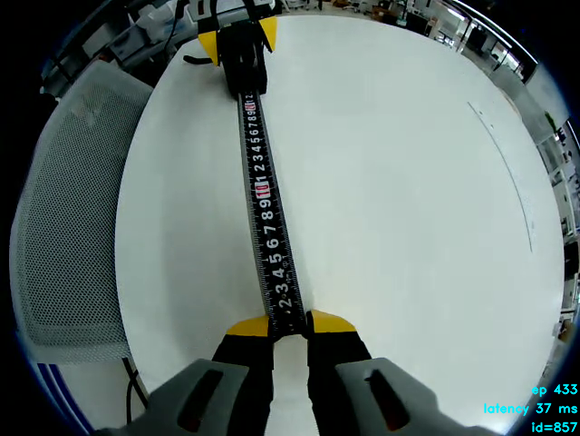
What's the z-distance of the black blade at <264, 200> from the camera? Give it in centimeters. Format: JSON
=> {"estimate_cm": 13.3}
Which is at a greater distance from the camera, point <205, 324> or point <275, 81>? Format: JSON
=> {"estimate": "point <275, 81>"}
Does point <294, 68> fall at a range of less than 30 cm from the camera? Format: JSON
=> {"estimate": true}
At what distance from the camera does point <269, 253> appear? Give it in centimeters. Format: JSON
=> {"estimate_cm": 12.2}
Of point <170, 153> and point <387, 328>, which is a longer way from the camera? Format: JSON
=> {"estimate": "point <170, 153>"}
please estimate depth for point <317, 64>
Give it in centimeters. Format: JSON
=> {"estimate_cm": 19.6}
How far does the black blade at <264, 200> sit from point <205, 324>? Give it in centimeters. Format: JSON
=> {"estimate_cm": 10.7}
